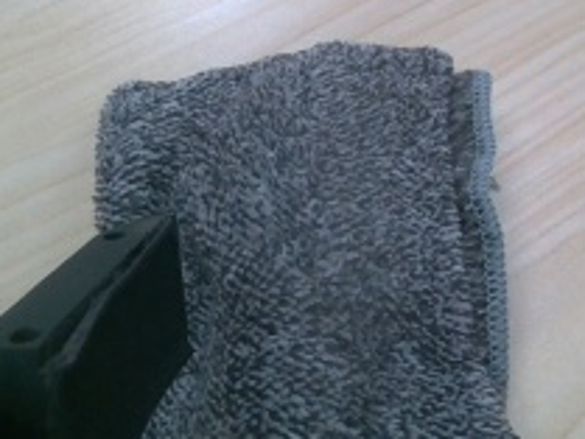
Looking through the camera, the folded grey towel at [331, 278] is about 13.0 cm away.
Looking through the camera, the surface at [121, 392] is about 7.9 cm away.
Looking through the camera, the surface at [281, 29] is about 20.5 cm away.
Looking through the camera, the surface at [555, 300] is about 15.7 cm away.
Looking through the camera, the surface at [508, 378] is about 14.5 cm away.
Looking through the camera, the surface at [43, 71] is about 20.1 cm away.
The estimated depth of the surface at [404, 392] from the camera is 12.4 cm.
Between the folded grey towel at [331, 278] and the surface at [404, 392], the distance is 2.8 cm.
